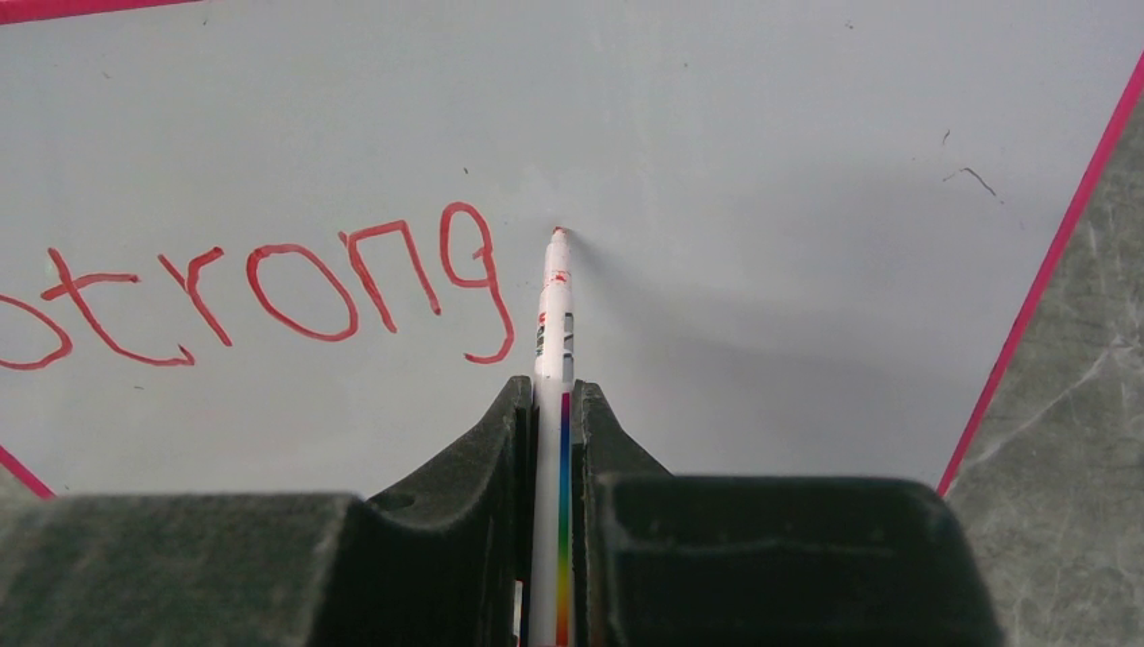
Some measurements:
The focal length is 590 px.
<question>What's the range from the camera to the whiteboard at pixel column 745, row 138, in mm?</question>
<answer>around 181 mm</answer>
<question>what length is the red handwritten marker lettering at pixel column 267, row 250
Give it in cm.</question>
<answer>around 4.2 cm</answer>
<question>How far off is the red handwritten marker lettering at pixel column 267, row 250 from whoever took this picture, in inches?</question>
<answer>around 7.4 in</answer>
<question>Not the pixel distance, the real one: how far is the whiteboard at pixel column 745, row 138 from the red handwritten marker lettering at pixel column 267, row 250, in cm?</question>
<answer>around 15.6 cm</answer>
